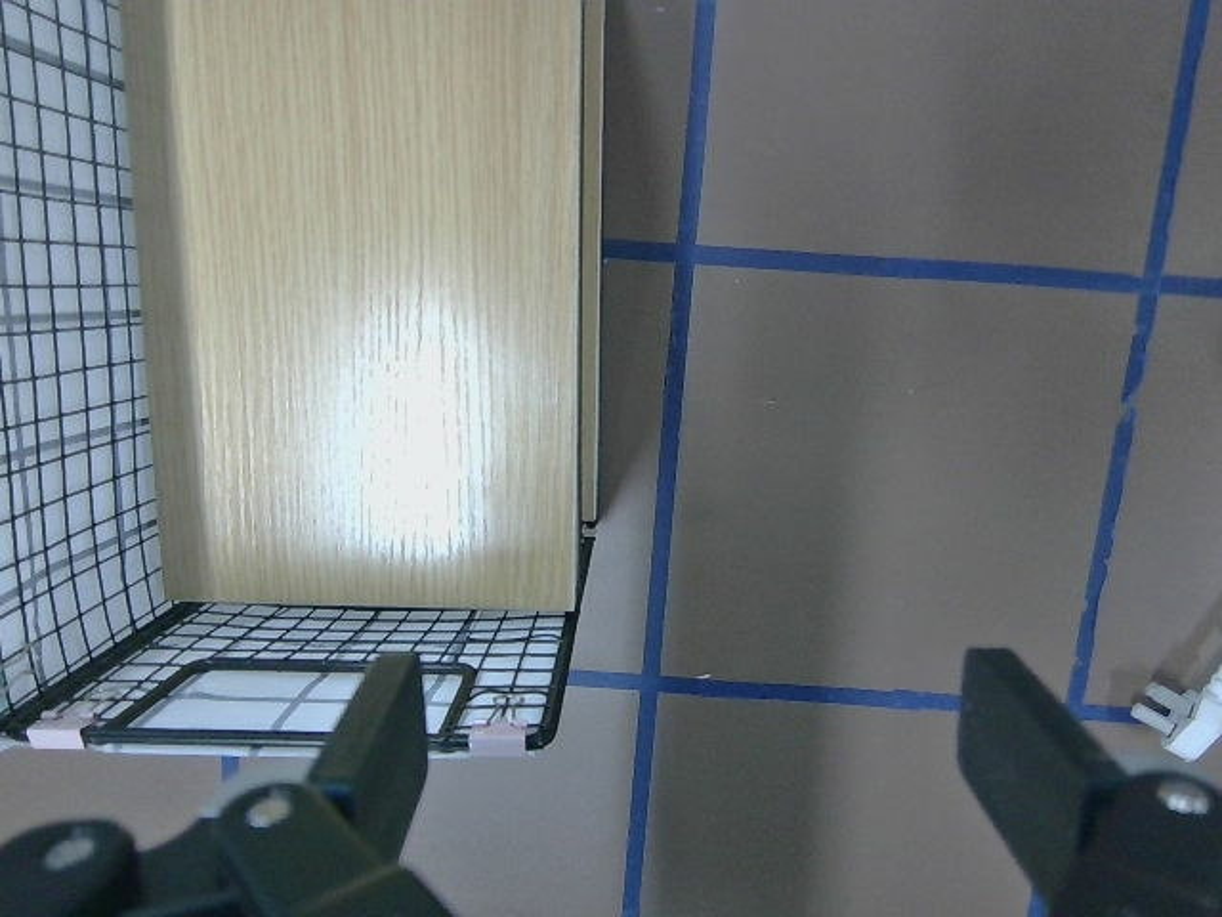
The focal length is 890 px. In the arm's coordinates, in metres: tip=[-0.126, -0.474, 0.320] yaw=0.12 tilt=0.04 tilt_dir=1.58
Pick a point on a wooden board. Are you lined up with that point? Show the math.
Wooden board: at (365, 308)
Spot straight below the gripper: (659, 428)
Gap right in the picture ≈ -0.132 m
Gap up in the picture ≈ 0.065 m
Picture right, in the arm's axes = (cos(yaw), sin(yaw)) = (cos(0.12), sin(0.12)) = (0.993, 0.120)
Picture up, in the arm's axes = (-sin(yaw), cos(yaw)) = (-0.120, 0.993)
Move = gap right * picture right + gap up * picture up = -0.132 * (0.993, 0.120) + 0.065 * (-0.120, 0.993) = (-0.139, 0.049) m
Target = tip + move = (-0.126, -0.474) + (-0.139, 0.049) = (-0.265, -0.425) m
Distance to move = sqrt((-0.139)^2 + 0.049^2) = 0.147 m
Lined up (within 0.02 m)? 0.147 >= 0.02, so no
